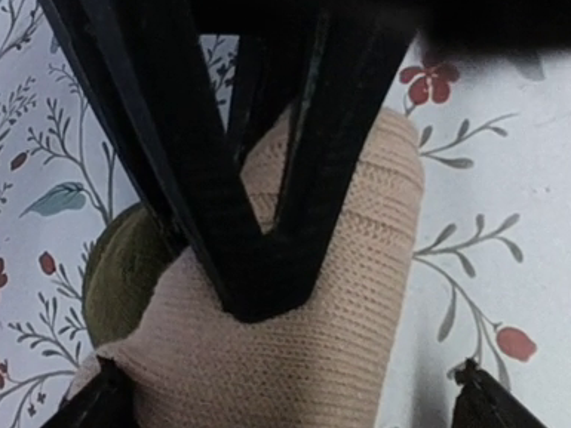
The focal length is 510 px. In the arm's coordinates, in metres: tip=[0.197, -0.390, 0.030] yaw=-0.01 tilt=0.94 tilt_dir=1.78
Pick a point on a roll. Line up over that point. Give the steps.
Roll: at (295, 387)
Where the gripper would land: (292, 398)
Offset right in the image ≈ 0.005 m
Offset up in the image ≈ 0.002 m
Image right, in the arm's axes = (cos(yaw), sin(yaw)) = (cos(-0.01), sin(-0.01)) = (1.000, -0.010)
Image up, in the arm's axes = (-sin(yaw), cos(yaw)) = (0.010, 1.000)
Move = offset right × image right + offset up × image up = 0.005 × (1.000, -0.010) + 0.002 × (0.010, 1.000) = (0.005, 0.002) m
New position = tip + move = (0.197, -0.390) + (0.005, 0.002) = (0.202, -0.388) m
Length of the move = √(0.005² + 0.002²) = 0.005 m
Lined up before the move (within 0.02 m)? 0.005 < 0.02, so yes
